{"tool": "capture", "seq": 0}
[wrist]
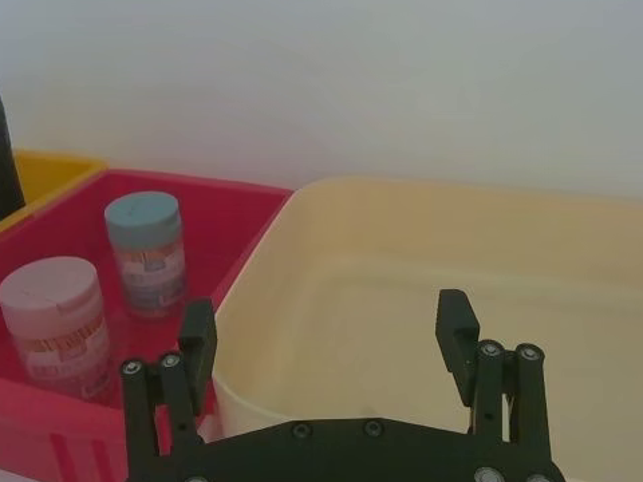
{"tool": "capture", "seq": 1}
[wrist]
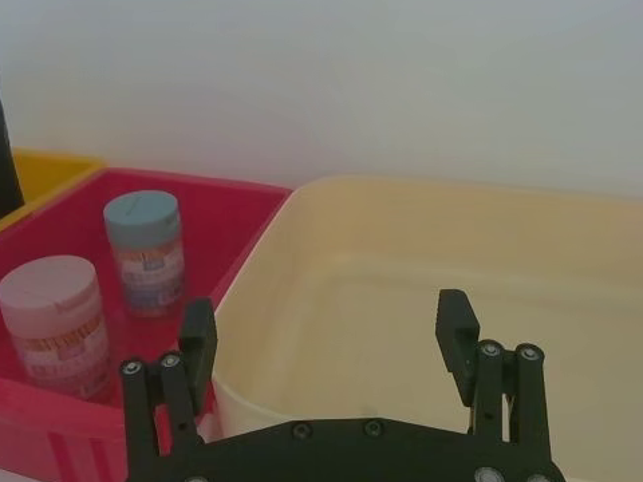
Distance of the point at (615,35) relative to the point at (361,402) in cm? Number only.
27.7
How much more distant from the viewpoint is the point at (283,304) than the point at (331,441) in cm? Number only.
26.6
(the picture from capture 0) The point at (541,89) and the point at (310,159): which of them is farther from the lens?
point at (310,159)
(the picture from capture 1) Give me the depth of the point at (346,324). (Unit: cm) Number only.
38.4
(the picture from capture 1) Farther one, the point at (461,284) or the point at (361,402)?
point at (461,284)
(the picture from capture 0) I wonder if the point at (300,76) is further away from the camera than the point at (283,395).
Yes.
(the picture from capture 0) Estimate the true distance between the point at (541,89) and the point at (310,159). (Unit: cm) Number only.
18.3
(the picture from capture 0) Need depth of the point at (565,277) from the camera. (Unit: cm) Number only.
40.3
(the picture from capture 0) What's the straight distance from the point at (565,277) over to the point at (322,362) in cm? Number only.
19.7
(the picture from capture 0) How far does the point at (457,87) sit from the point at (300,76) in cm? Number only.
11.9
